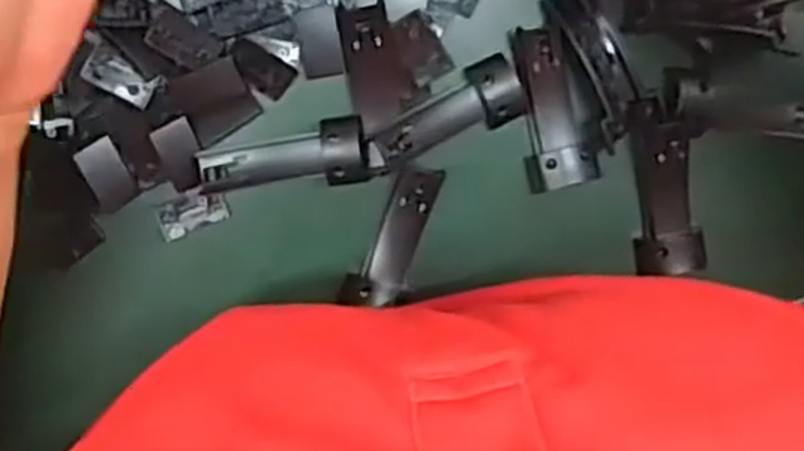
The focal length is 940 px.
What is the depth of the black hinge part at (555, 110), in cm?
34.8
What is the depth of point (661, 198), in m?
0.340
